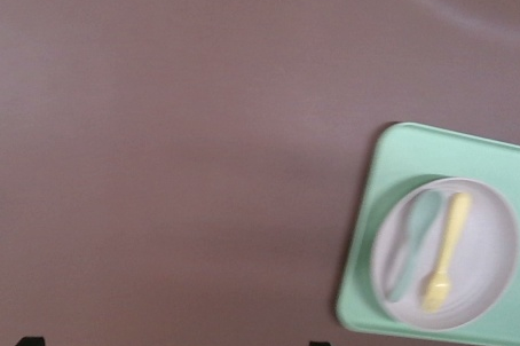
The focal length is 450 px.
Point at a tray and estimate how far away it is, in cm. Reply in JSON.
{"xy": [416, 154], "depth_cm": 53.5}
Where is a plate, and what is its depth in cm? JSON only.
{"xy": [485, 259], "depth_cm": 56.9}
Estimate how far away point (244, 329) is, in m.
0.549
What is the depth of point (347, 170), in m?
0.534
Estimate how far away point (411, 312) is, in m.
0.559
